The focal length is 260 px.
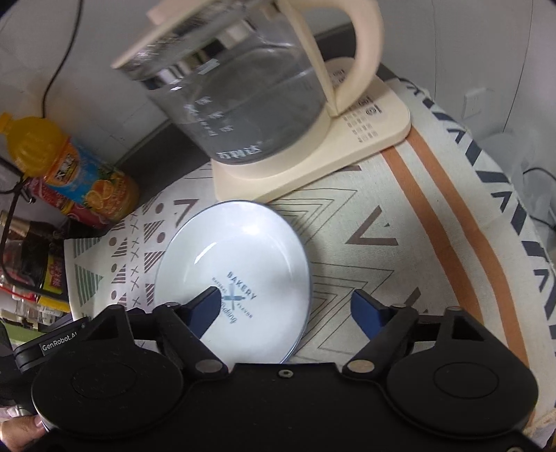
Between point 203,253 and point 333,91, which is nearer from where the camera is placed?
point 333,91

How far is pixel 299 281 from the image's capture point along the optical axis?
0.21 m

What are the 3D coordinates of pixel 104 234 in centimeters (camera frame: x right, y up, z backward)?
(-32.3, -0.9, -38.1)

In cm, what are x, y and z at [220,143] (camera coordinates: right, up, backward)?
(-5.3, 7.0, -19.8)

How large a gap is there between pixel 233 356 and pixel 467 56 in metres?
0.66

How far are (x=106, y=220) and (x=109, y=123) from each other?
17.2cm

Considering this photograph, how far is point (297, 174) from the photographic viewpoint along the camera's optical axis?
0.770 ft

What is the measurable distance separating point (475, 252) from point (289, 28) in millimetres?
220

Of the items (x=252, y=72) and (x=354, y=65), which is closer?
(x=252, y=72)

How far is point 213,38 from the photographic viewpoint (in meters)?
0.12

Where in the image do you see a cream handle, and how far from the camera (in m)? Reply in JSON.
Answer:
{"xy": [370, 38], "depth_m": 0.147}

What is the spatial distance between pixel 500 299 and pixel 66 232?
0.61 metres

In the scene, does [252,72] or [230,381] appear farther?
[252,72]

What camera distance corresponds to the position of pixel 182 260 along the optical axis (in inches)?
10.05

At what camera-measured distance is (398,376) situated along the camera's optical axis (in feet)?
0.16

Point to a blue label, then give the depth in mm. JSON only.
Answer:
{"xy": [70, 170], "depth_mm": 253}

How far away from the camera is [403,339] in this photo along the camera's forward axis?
0.07 m

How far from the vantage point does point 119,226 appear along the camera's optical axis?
355 mm

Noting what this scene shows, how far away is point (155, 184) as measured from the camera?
35.0cm
